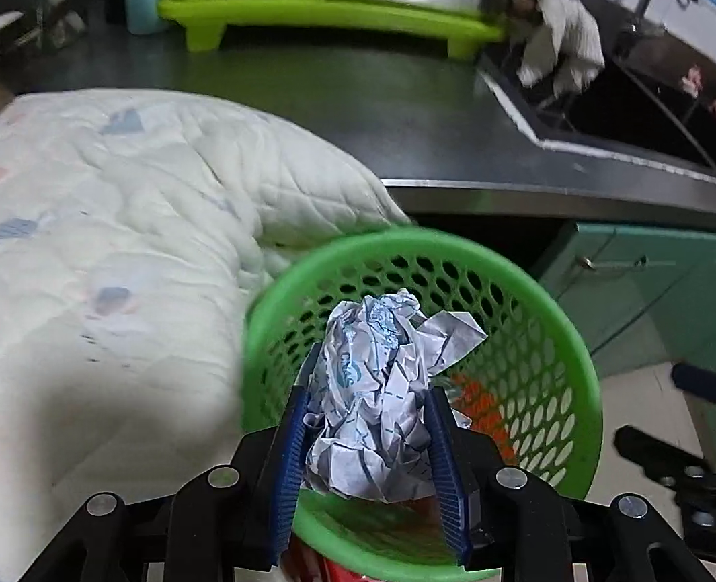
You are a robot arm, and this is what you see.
The depth of the crumpled white-and-blue paper ball at (387,384) is twelve centimetres.
The vector from the crumpled white-and-blue paper ball at (387,384) to the quilt-covered counter at (61,235) has a length of twenty-two centimetres.
Between the spot at (500,226) and the quilt-covered counter at (61,235), the one that comes first in depth is the quilt-covered counter at (61,235).
Going straight from the spot at (485,3) to the spot at (665,305) covers sixty-two centimetres.
The spot at (452,445) lies at roughly nine centimetres from the camera.
